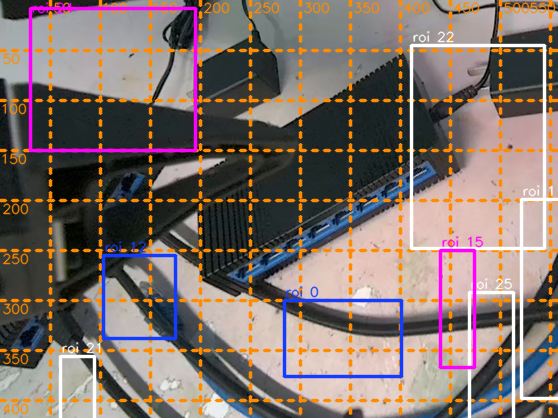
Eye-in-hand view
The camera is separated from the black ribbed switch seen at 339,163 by 26cm.
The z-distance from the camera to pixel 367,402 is 24cm.
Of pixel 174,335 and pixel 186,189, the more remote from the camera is pixel 174,335.
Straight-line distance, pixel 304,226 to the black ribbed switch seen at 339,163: 3cm.
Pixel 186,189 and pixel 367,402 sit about 14cm from each other.
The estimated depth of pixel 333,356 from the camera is 26cm.
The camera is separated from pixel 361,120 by 26cm.
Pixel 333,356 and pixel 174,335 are 9cm apart.
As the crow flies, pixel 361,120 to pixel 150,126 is 14cm.
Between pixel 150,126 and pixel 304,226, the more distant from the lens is pixel 304,226.
